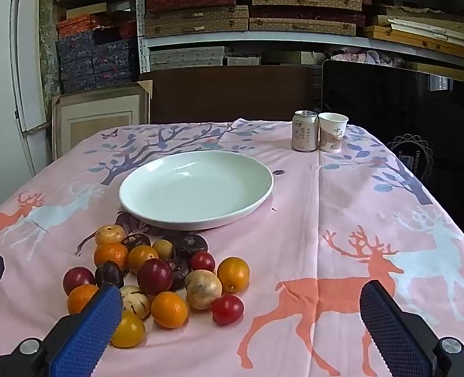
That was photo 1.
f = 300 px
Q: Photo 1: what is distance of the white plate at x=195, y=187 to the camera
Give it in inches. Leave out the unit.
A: 20.7
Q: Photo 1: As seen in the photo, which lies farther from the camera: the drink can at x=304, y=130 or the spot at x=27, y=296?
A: drink can at x=304, y=130
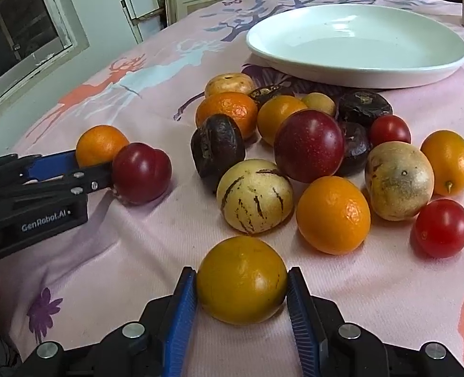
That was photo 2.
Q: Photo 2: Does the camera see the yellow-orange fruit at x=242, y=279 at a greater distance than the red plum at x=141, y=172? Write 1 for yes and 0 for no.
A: 0
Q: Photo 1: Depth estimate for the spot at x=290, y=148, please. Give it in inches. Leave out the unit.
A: 28.1
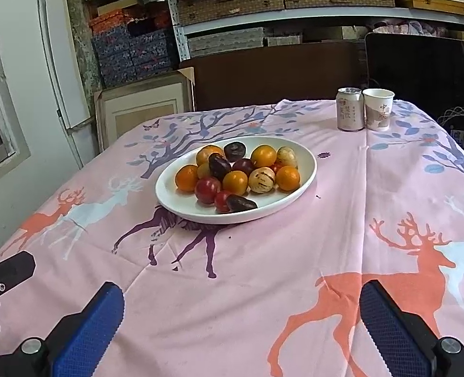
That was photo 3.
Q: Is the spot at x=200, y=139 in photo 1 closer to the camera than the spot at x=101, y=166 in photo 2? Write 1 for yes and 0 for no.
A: 0
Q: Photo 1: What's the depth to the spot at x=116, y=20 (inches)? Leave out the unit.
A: 66.5
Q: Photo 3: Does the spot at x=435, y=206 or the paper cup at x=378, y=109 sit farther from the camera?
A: paper cup at x=378, y=109
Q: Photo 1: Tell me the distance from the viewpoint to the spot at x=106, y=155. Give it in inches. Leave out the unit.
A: 28.1
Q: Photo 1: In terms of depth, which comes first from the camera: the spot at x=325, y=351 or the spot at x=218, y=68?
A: spot at x=325, y=351
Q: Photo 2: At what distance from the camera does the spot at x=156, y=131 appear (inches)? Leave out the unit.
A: 10.4
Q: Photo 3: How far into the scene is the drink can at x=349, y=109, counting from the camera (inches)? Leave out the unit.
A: 23.4
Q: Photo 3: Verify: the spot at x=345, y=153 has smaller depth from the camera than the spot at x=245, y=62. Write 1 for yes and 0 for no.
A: 1
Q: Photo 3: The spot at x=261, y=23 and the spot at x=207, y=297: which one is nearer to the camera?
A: spot at x=207, y=297
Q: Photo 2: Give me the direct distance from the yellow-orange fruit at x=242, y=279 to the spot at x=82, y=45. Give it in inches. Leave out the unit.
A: 59.1
